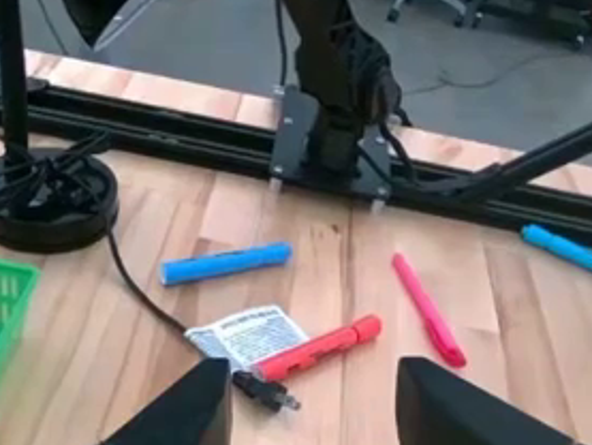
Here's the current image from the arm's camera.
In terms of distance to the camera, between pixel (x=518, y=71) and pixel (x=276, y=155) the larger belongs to pixel (x=518, y=71).
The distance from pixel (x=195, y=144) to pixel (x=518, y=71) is 10.2 feet.
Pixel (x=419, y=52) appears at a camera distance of 11.4 feet.
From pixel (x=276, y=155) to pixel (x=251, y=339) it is 0.8 feet.
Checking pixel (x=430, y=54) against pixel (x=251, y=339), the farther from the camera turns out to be pixel (x=430, y=54).
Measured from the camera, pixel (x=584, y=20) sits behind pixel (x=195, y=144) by 10.6 feet.
